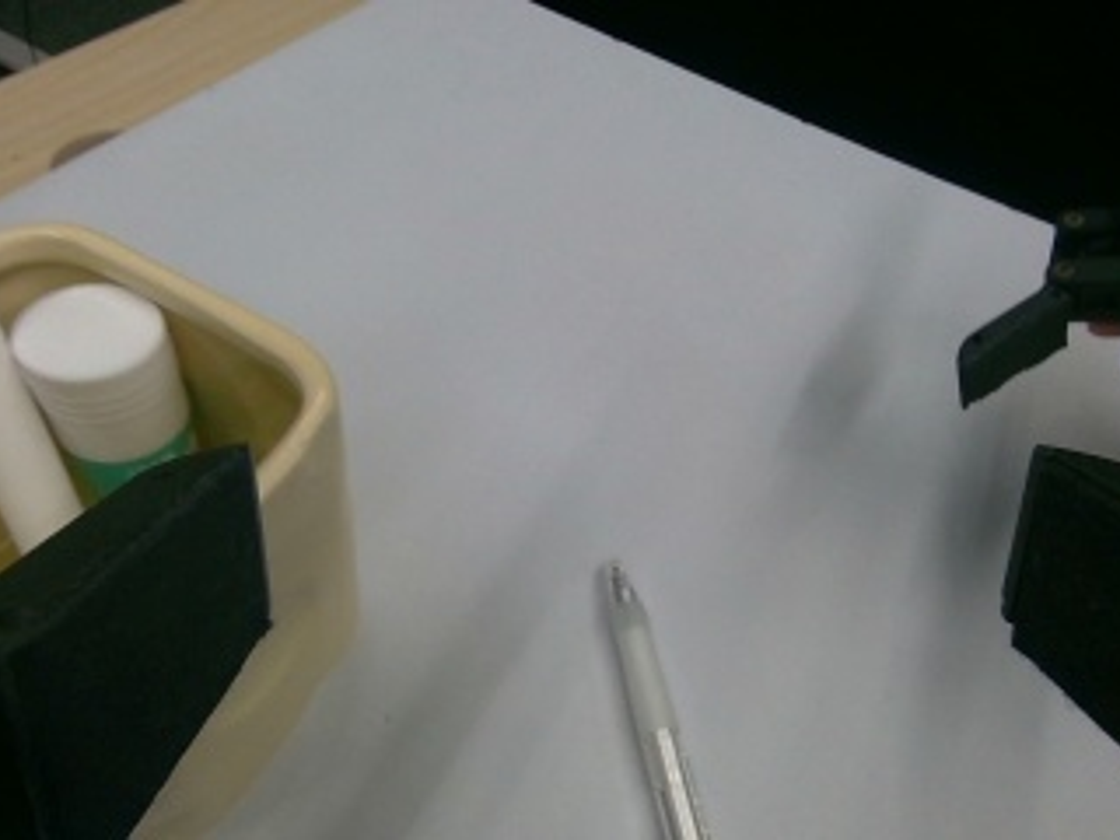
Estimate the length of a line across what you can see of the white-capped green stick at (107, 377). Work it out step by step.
Actual size ≈ 2.6 cm
Edges: (42, 411), (173, 345)
Size in the image = √((173 − 42)² + (411 − 345)²) = 147 px
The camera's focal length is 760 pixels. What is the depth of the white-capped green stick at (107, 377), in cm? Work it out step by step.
Distance = focal length × actual size ÷ size in the image = 760 × 2.6 ÷ 147 = 13.4 cm
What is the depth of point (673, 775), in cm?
20.7
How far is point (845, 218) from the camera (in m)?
0.386
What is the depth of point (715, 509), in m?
0.271
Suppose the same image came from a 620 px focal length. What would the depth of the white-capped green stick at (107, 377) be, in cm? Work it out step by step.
Distance = focal length × actual size ÷ size in the image = 620 × 2.6 ÷ 147 = 11.0 cm
